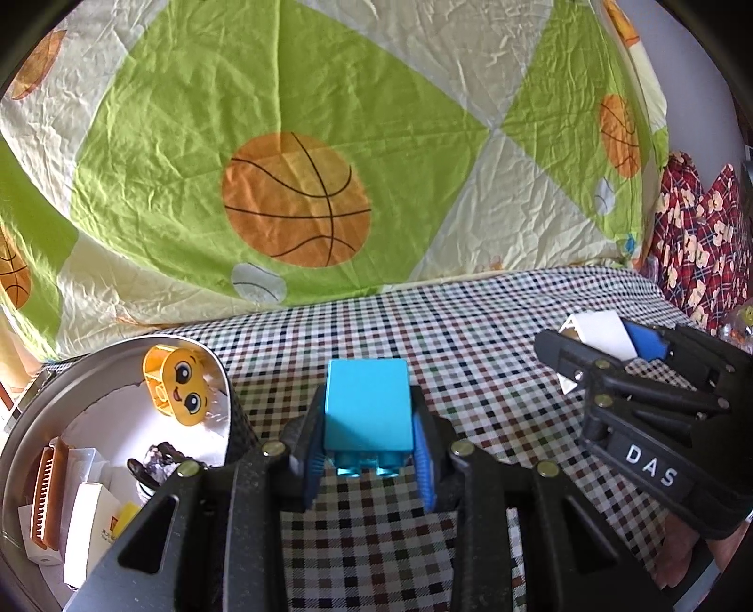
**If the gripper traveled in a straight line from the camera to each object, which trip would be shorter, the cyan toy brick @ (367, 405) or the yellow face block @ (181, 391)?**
The cyan toy brick

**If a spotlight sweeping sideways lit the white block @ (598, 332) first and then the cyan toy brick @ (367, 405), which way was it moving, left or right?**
Left

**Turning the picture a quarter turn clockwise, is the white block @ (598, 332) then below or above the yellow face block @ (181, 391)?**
Below

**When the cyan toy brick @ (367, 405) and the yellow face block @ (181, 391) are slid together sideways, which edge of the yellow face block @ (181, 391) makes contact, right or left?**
Right

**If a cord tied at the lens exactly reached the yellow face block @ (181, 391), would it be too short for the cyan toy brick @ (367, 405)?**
No

